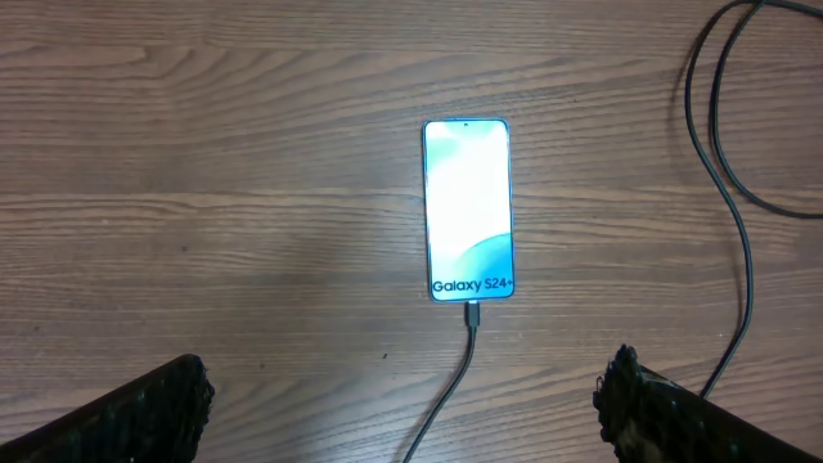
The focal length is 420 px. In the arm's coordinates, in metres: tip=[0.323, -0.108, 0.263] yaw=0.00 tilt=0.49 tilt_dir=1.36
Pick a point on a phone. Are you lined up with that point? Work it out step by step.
Phone: at (467, 158)
Going straight down, the gripper lands at: (377, 279)
Gap right in the image: about 0.077 m
Gap up in the image: about 0.105 m
Image right, in the arm's axes = (cos(yaw), sin(yaw)) = (cos(0.00), sin(0.00)) = (1.000, 0.000)
Image up, in the arm's axes = (-sin(yaw), cos(yaw)) = (0.000, 1.000)
Move = gap right * image right + gap up * image up = 0.077 * (1.000, 0.000) + 0.105 * (0.000, 1.000) = (0.077, 0.105) m
Target = tip + move = (0.323, -0.108) + (0.077, 0.105) = (0.400, -0.003) m
Length of the move = sqrt(0.077^2 + 0.105^2) = 0.130 m
Lined up (within 0.02 m)? 0.130 >= 0.02, so no
